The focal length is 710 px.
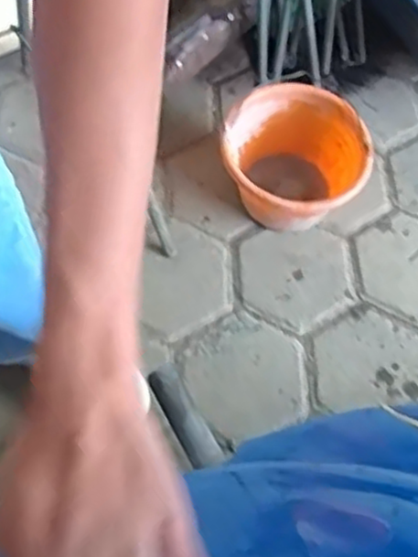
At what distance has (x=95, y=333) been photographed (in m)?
0.38

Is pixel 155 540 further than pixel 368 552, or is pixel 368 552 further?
pixel 368 552

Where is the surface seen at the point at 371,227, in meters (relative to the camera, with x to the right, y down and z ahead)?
(0.283, -0.090, 1.222)

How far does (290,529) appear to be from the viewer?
628 millimetres

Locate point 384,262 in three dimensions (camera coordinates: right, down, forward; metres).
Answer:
(0.297, -0.028, 1.194)

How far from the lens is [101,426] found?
37.7 centimetres

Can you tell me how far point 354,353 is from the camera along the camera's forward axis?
111.8cm

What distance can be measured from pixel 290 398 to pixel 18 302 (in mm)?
433

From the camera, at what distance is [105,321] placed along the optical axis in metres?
0.38

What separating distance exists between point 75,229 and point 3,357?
27.36 inches

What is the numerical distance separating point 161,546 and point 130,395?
74 millimetres

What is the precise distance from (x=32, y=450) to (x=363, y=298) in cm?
85.9

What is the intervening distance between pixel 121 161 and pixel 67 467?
0.15 metres

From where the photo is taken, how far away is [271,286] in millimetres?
1169

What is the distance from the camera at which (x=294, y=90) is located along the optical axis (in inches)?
46.89

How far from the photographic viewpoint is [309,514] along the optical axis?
2.034ft

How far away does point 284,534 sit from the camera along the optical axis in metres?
0.63

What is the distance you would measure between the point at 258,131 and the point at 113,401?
2.984ft

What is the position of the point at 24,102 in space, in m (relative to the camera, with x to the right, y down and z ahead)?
(-0.351, -0.337, 1.360)
